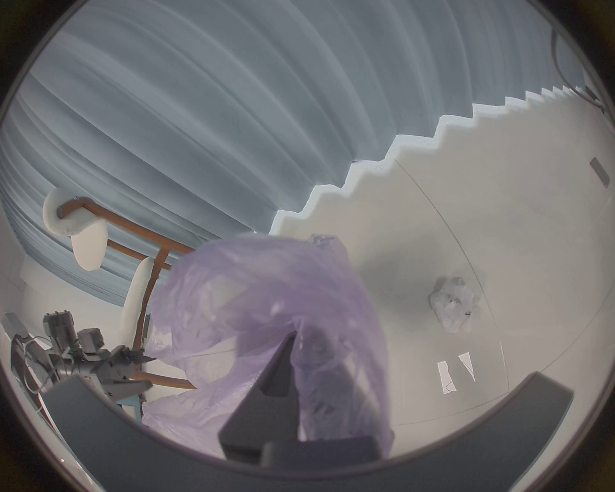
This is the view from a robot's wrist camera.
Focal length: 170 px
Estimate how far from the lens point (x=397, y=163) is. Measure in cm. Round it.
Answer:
50 cm
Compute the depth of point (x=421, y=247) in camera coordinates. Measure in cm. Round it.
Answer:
37 cm
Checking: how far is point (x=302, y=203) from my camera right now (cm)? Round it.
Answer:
66 cm
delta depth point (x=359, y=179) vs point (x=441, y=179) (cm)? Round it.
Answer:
19 cm
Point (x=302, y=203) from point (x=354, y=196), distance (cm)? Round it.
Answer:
21 cm
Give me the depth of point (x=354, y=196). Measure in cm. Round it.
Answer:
57 cm
